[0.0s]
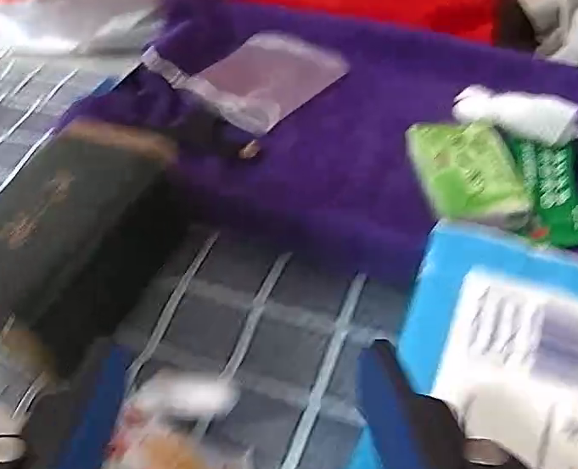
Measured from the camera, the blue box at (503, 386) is 16.4 centimeters away.
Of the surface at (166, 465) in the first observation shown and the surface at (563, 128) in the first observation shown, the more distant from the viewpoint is the surface at (563, 128) in the first observation shown.
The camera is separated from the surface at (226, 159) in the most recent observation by 32.2 centimeters.
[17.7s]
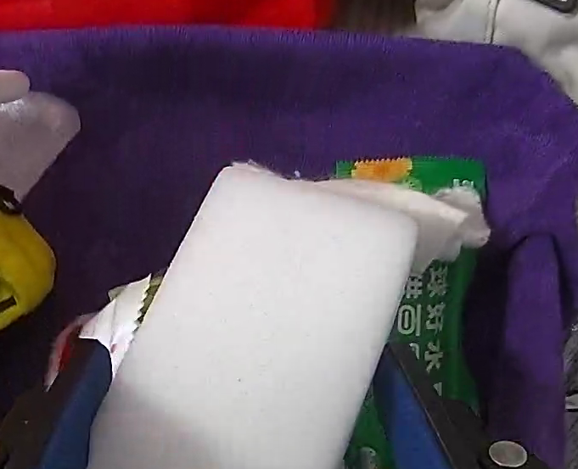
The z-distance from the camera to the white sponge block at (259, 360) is 10.1 centimeters.
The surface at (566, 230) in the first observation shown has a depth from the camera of 26.4 centimeters.
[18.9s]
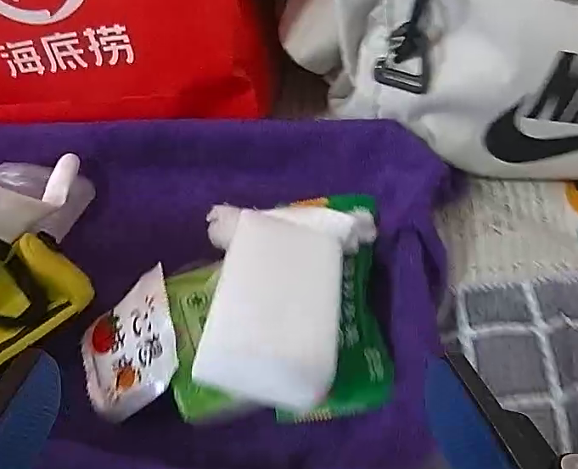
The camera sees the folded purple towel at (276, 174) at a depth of 31.0 centimeters.
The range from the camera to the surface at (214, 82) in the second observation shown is 21.0 centimeters.
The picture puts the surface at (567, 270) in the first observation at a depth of 19.2 centimeters.
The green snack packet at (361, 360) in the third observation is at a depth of 23.0 centimeters.
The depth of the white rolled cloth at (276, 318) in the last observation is 20.3 centimeters.
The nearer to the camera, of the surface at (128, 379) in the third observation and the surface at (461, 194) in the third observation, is the surface at (128, 379) in the third observation.
